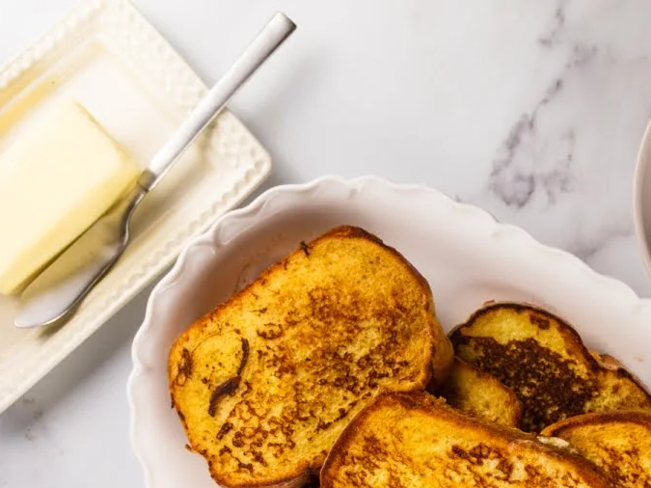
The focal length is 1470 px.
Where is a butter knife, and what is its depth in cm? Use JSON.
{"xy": [118, 220], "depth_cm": 63.1}
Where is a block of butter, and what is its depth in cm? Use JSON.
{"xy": [36, 198], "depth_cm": 61.3}
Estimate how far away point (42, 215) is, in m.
0.61
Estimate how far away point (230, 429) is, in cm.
60.4
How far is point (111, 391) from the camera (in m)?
0.66
